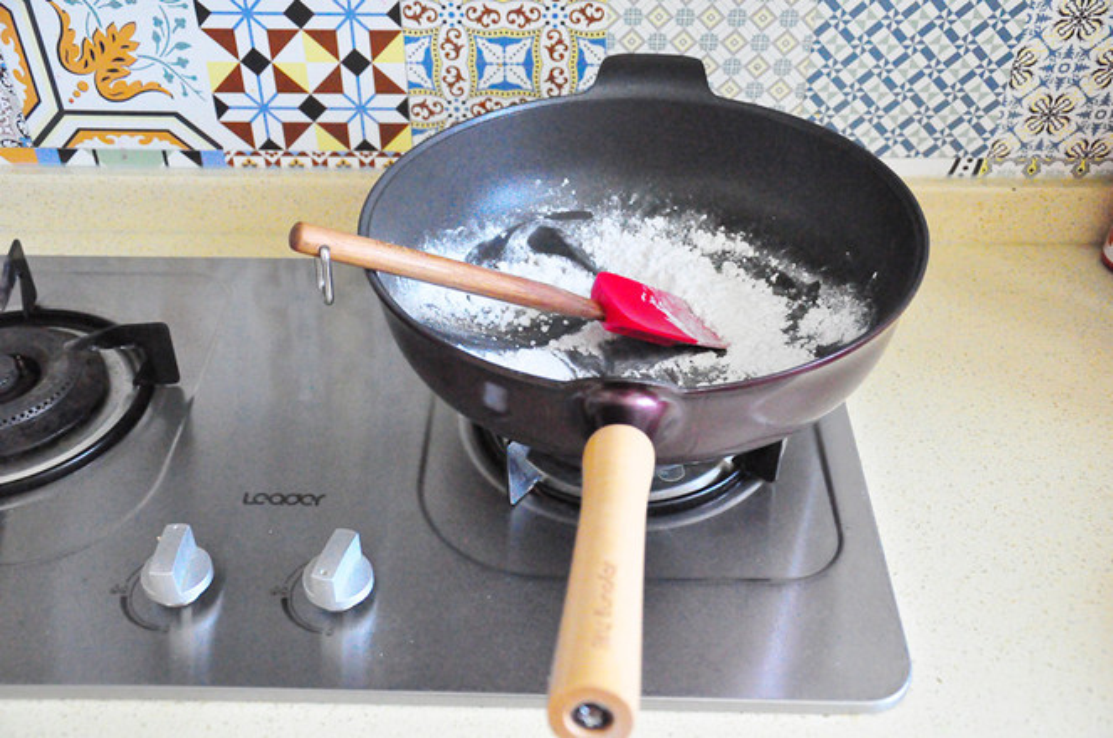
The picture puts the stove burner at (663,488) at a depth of 85.0cm.
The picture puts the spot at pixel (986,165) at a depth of 105.3cm.
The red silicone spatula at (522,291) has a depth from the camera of 83.6cm.
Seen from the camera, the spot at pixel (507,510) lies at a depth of 84.6cm.
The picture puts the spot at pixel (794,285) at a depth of 94.7cm.
